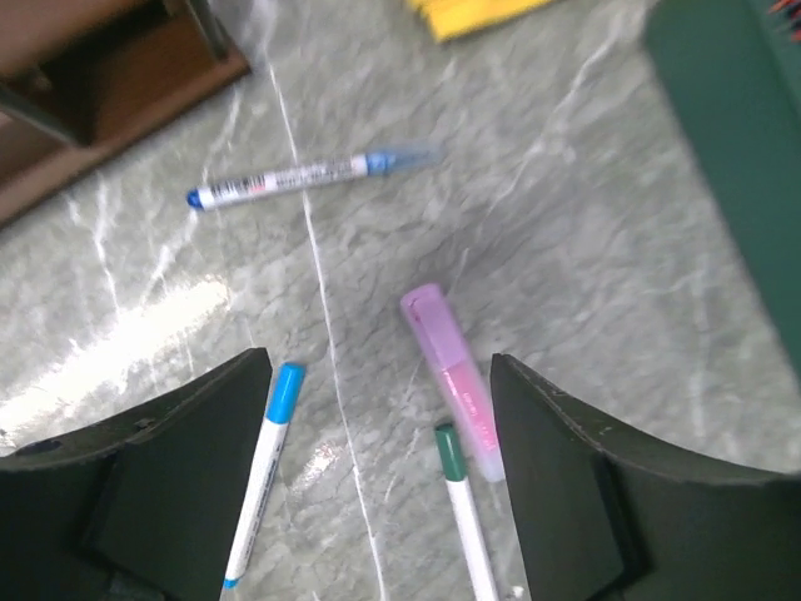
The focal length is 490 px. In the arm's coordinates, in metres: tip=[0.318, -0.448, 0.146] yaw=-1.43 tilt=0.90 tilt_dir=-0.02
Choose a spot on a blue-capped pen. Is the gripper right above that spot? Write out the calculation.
Blue-capped pen: pixel (384, 162)
Where the gripper would land: (345, 336)
Error right in the picture ≈ 0.019 m
Error up in the picture ≈ 0.092 m
Picture right, in the arm's axes = (cos(yaw), sin(yaw)) = (cos(-1.43), sin(-1.43)) = (0.140, -0.990)
Picture up, in the arm's axes = (-sin(yaw), cos(yaw)) = (0.990, 0.140)
Move = error right × picture right + error up × picture up = 0.019 × (0.140, -0.990) + 0.092 × (0.990, 0.140) = (0.094, -0.006) m
New position = tip + move = (0.318, -0.448) + (0.094, -0.006) = (0.412, -0.454) m
Distance to move = √(0.094² + (-0.006)²) = 0.094 m
Lined up (within 0.02 m)? 0.094 ≥ 0.02, so no
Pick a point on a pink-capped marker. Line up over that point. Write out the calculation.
Pink-capped marker: pixel (427, 312)
Where the gripper would land: (345, 336)
Error right in the picture ≈ 0.045 m
Error up in the picture ≈ 0.013 m
Picture right, in the arm's axes = (cos(yaw), sin(yaw)) = (cos(-1.43), sin(-1.43)) = (0.140, -0.990)
Picture up, in the arm's axes = (-sin(yaw), cos(yaw)) = (0.990, 0.140)
Move = error right × picture right + error up × picture up = 0.045 × (0.140, -0.990) + 0.013 × (0.990, 0.140) = (0.019, -0.043) m
New position = tip + move = (0.318, -0.448) + (0.019, -0.043) = (0.337, -0.491) m
Distance to move = √(0.019² + (-0.043)²) = 0.047 m
Lined up before the move (within 0.02 m)? 0.047 ≥ 0.02, so no
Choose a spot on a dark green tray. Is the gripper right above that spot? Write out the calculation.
Dark green tray: pixel (727, 59)
Where the gripper would land: (345, 336)
Error right in the picture ≈ 0.182 m
Error up in the picture ≈ 0.140 m
Picture right, in the arm's axes = (cos(yaw), sin(yaw)) = (cos(-1.43), sin(-1.43)) = (0.140, -0.990)
Picture up, in the arm's axes = (-sin(yaw), cos(yaw)) = (0.990, 0.140)
Move = error right × picture right + error up × picture up = 0.182 × (0.140, -0.990) + 0.140 × (0.990, 0.140) = (0.164, -0.161) m
New position = tip + move = (0.318, -0.448) + (0.164, -0.161) = (0.482, -0.609) m
Distance to move = √(0.164² + (-0.161)²) = 0.230 m
Lined up (within 0.02 m)? 0.230 ≥ 0.02, so no
